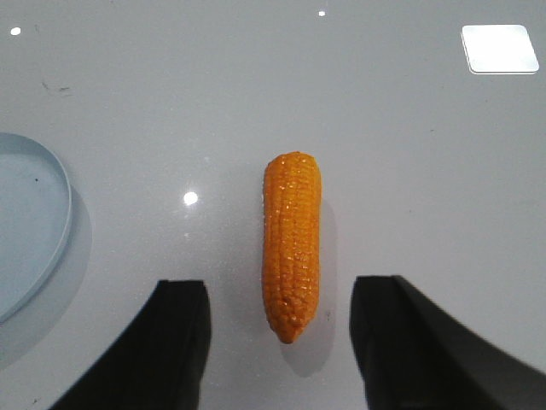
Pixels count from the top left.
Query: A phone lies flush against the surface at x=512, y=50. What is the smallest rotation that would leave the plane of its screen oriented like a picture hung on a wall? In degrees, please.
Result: 90°.
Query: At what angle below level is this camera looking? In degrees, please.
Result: 61°.
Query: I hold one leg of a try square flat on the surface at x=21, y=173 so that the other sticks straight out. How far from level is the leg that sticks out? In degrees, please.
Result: 89°.
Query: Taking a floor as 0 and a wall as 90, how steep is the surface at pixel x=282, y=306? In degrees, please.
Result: 25°.
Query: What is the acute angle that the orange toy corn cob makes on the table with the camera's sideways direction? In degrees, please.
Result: 90°.
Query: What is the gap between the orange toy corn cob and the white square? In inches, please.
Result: 8.1 inches.
